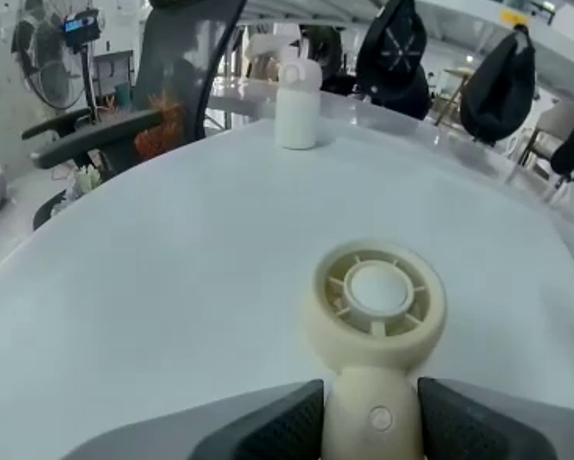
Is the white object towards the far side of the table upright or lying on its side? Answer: It is standing upright.
Please report the distance between the lens and the point at <324, 68>. Answer in m. Just the number. Answer: 1.349
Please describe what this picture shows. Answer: A gripper holds a cream-coloured device with a round, spoked head above a white table, with a white object standing farther back and chairs, a fan and black caps in the background.
farther from camera: the point at <199, 251> than the white container at <296, 105>? Answer: no
From the camera, how far is the handheld fan at <380, 293>? Answer in m. Just the number. Answer: 0.091
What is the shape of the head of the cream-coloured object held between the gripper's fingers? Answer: Round, like a ring
